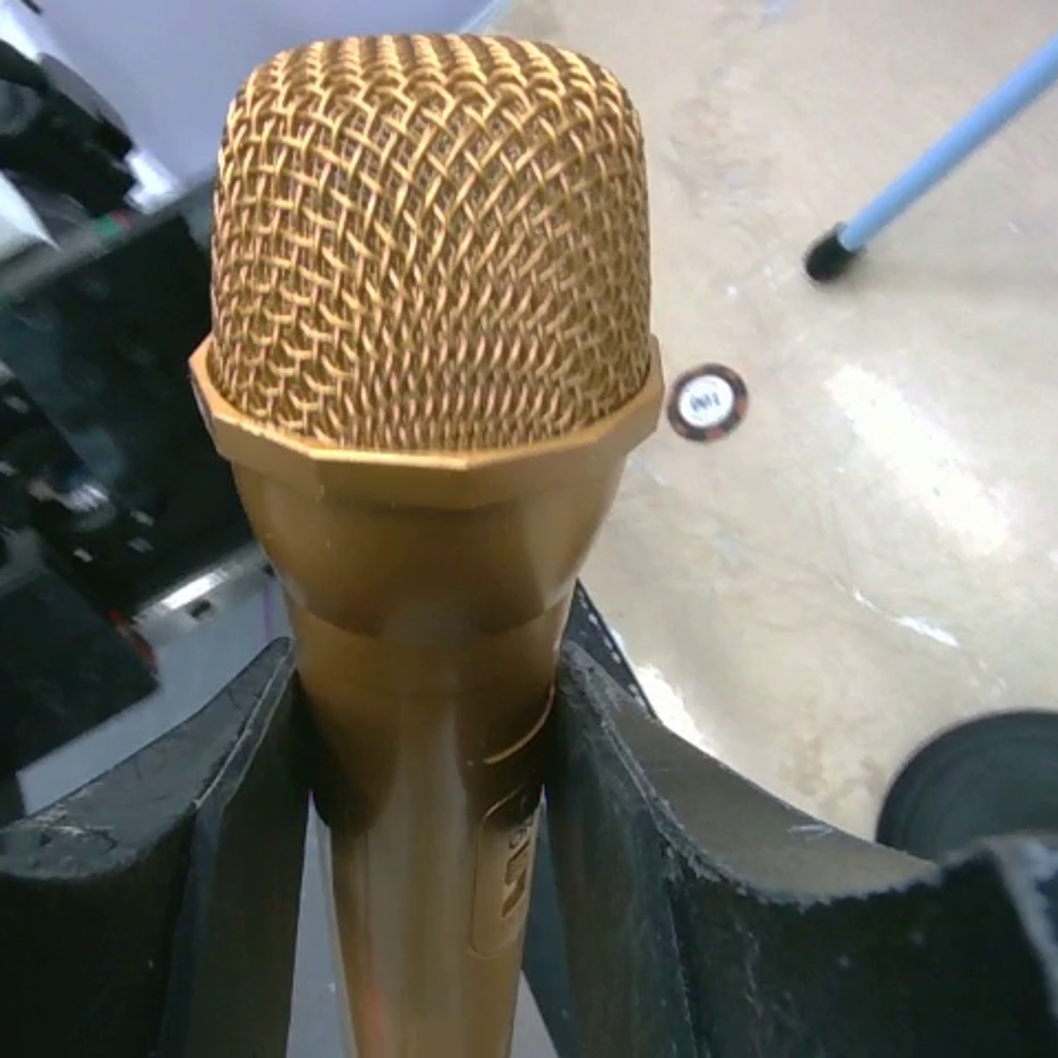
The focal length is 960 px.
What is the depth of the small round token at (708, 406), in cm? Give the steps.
Physical span ≈ 3.9 cm
Endpoints: (708, 364), (708, 439)
Span in pixels = 439 − 364 = 75 px
Distance = focal length × physical span / span in pixels = 960 × 3.9 / 75 = 49.9 cm
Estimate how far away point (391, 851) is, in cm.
12.9
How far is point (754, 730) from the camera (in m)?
0.420
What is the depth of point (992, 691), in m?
0.376
